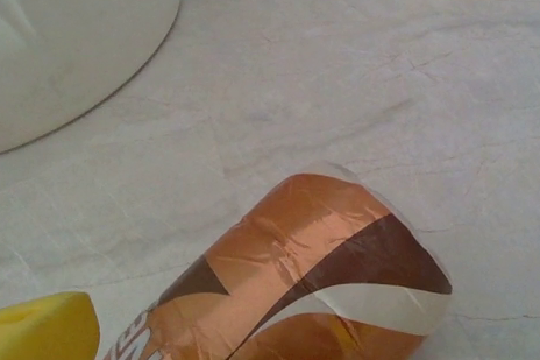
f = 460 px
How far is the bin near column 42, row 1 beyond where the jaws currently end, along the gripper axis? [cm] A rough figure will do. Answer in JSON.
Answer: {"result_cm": 14}
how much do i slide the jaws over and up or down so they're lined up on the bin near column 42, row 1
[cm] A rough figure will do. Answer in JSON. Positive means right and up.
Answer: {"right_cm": -12, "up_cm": 4}
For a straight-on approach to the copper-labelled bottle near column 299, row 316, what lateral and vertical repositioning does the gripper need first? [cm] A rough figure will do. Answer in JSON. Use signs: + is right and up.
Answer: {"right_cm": -1, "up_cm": -1}
